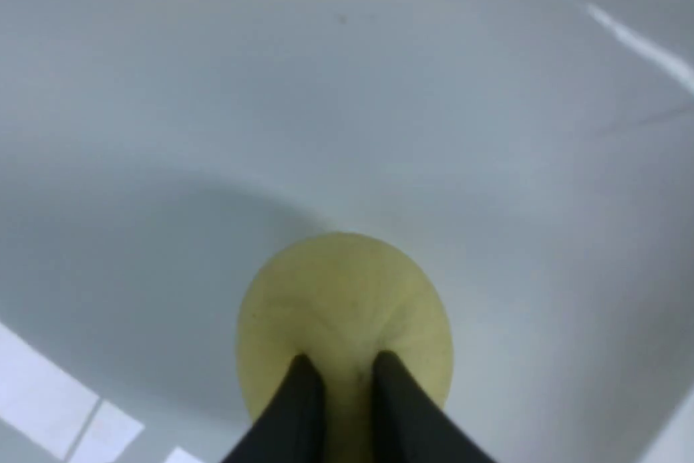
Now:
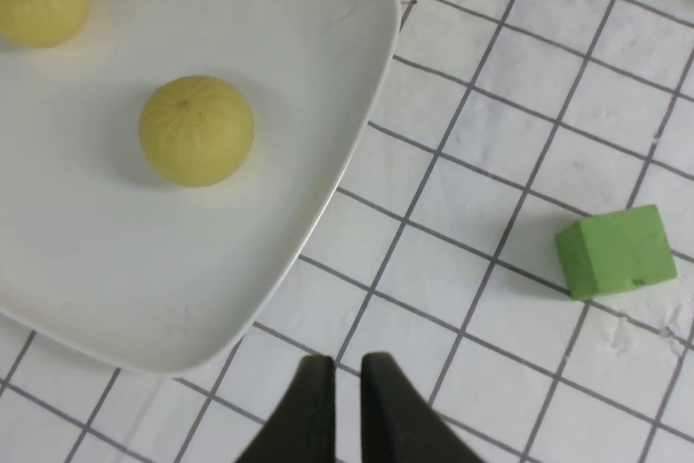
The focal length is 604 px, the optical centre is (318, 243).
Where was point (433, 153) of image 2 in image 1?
out of view
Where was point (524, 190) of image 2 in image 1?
out of view
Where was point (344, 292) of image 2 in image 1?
out of view
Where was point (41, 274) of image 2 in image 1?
out of view
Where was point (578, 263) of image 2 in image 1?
out of view
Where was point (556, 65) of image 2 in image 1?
out of view
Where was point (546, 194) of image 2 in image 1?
out of view
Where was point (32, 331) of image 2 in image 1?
out of view
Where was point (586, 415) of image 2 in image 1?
out of view
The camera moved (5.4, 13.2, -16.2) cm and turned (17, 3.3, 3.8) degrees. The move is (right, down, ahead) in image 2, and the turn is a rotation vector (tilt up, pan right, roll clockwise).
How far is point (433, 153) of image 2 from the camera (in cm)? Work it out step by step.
Match in image 1: out of view, so can't triangulate
Depth by eye ≈ 31.3 cm
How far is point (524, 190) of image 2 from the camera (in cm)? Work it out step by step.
Match in image 1: out of view, so can't triangulate
Depth by eye ≈ 30.6 cm
